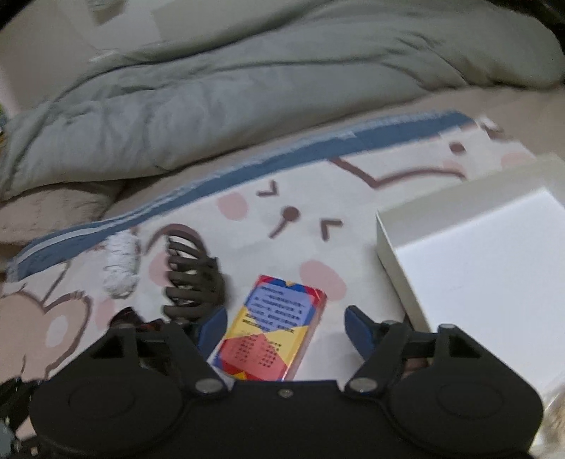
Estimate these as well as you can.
For this photo, is point x=262, y=188 or point x=90, y=174 closer to the camera?
point x=262, y=188
What depth would a depth sensor at the camera report for the open white box @ x=476, y=275, in centimetres? Leave out the unit.
18
From the open white box @ x=476, y=275, how far is the colourful card box @ x=275, y=332, in centimetres? Leave out the unit.
17
I'd like the distance from the camera to point x=444, y=240. Answer in centimetres. Leave out the unit.
21
Which would the camera see as farther away: point x=486, y=88 or the colourful card box @ x=275, y=332?
point x=486, y=88
Would you say point x=496, y=142 is behind point x=263, y=56, depth-wise, from the camera's view? (yes/no)
No.
Tell me the distance between the camera and point x=324, y=213. Answer in centimetres. Leave out the unit.
26
How distant is point x=444, y=240 from point x=262, y=188, in centimetres? Leave out the unit.
20
